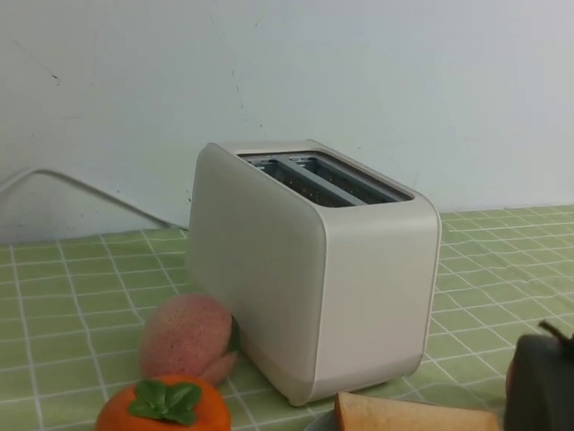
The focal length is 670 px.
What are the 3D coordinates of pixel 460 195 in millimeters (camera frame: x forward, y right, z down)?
(1046, 269, -31)

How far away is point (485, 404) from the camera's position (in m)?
0.569

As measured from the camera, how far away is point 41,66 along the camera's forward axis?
28.69 inches

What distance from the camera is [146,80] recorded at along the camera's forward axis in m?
0.780

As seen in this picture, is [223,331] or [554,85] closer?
[223,331]

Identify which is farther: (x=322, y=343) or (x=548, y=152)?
(x=548, y=152)

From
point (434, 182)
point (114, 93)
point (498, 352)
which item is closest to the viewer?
point (498, 352)

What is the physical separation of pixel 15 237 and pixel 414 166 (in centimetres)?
54.9

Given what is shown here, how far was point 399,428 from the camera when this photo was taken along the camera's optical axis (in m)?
0.457

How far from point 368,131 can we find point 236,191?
41.8 cm

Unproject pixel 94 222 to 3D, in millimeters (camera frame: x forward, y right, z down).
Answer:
(822, -233, 9)

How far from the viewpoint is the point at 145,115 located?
797 mm

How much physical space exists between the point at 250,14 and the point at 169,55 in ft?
0.356

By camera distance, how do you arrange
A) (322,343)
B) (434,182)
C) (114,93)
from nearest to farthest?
(322,343)
(114,93)
(434,182)

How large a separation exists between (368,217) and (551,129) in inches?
27.69

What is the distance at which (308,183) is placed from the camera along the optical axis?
0.561 metres

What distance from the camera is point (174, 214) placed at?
33.93 inches

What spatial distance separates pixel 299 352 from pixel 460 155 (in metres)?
0.618

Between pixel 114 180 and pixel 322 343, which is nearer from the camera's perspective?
pixel 322 343

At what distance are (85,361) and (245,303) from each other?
0.138m

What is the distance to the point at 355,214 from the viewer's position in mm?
475

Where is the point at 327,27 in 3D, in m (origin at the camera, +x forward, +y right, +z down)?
(0.843, 0.051, -0.236)

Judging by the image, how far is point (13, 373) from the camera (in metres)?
0.524
